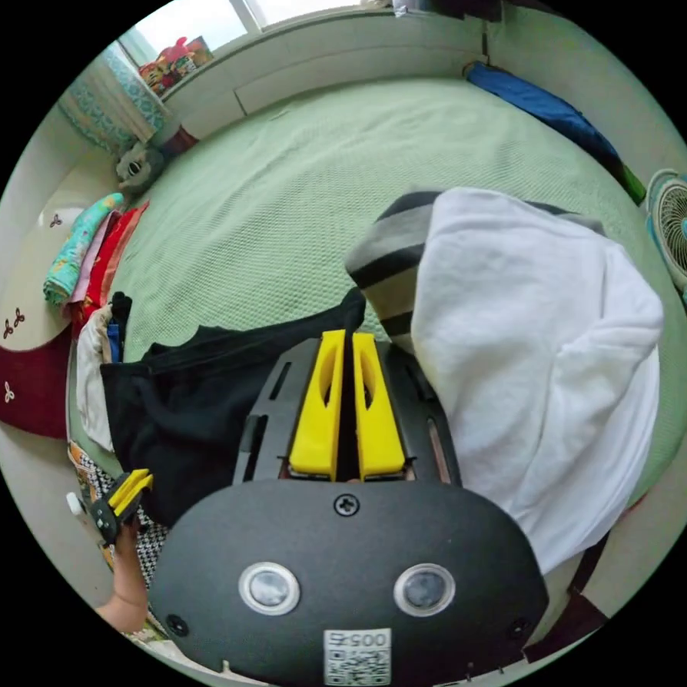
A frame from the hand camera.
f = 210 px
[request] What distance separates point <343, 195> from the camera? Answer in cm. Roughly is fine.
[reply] 31 centimeters or so.
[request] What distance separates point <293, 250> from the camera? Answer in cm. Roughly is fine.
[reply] 30 centimeters or so.
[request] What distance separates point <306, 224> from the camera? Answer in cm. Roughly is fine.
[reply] 31 centimeters or so.
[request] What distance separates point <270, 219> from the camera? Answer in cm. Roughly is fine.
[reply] 34 centimeters or so.
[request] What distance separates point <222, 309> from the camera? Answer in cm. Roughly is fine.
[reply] 31 centimeters or so.
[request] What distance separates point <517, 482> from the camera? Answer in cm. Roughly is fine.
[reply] 7 centimeters or so.
